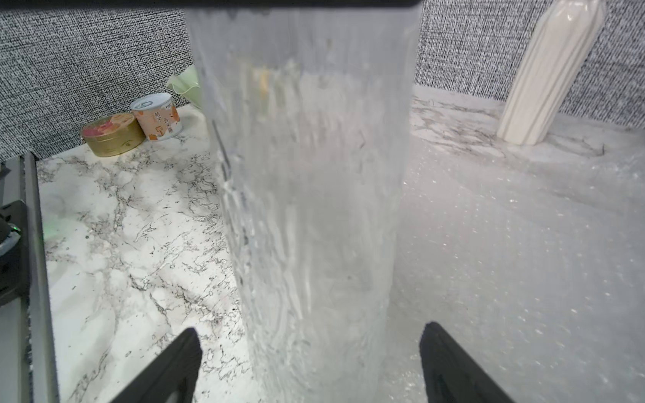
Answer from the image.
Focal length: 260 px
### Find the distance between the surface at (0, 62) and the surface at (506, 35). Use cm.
It comes to 91.7 cm.

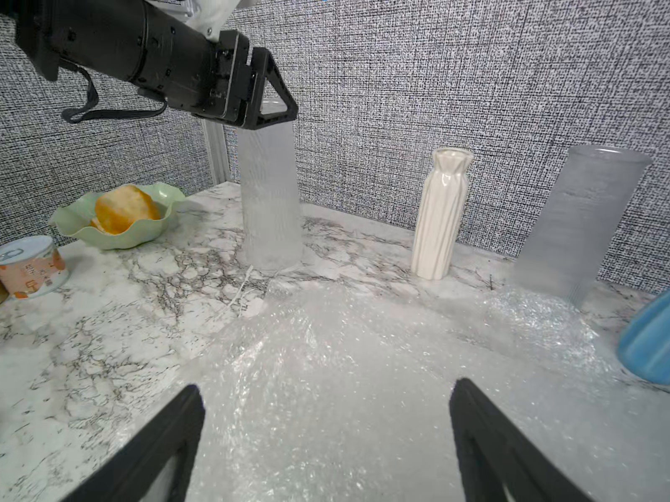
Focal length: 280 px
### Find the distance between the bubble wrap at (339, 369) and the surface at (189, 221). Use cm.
It comes to 52.2 cm.

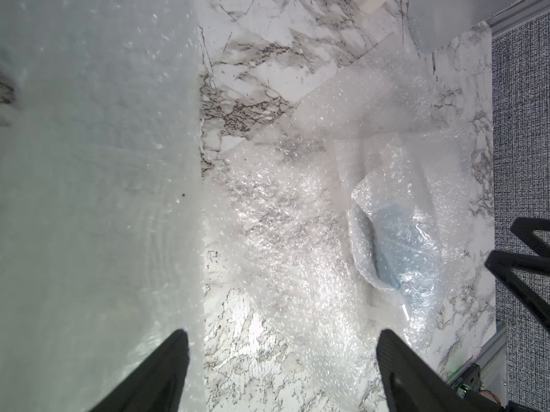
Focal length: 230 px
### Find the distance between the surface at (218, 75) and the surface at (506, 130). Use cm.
It comes to 73.3 cm.

